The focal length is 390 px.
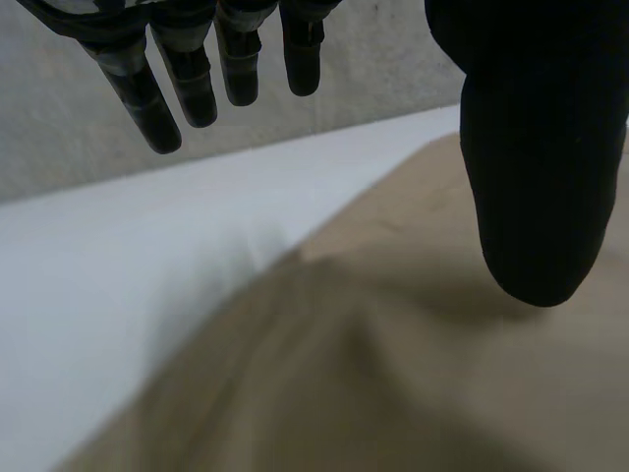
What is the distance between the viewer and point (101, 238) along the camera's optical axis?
1.262 feet

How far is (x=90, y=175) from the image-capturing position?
50.4 cm

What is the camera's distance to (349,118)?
1.879 ft

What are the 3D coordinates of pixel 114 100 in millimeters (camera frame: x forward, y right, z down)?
(475, -249, -172)

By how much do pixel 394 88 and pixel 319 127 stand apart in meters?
0.127

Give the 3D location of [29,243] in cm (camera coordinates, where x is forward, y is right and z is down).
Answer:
(39.3, -29.4, 0.4)

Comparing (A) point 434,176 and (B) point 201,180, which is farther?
(B) point 201,180

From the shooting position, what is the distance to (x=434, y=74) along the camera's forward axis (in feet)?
1.907

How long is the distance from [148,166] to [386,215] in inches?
15.41

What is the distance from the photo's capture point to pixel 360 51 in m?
0.535

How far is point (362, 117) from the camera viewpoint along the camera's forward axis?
1.897ft

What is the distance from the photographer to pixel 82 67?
1.477ft

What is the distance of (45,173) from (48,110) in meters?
0.080

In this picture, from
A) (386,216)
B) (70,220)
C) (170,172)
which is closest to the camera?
(386,216)

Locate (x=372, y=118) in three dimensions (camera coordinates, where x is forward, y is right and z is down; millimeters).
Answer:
(583, 87, -183)

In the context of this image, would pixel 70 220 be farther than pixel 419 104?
No

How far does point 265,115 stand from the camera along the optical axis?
536 millimetres

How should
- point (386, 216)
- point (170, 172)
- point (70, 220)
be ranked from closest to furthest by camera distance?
point (386, 216)
point (70, 220)
point (170, 172)

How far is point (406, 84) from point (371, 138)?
0.118 m

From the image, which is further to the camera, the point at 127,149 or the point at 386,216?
the point at 127,149

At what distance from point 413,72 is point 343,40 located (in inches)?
4.70

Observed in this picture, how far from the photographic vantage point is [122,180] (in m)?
0.509

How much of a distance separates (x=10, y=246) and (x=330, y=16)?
46.3 centimetres
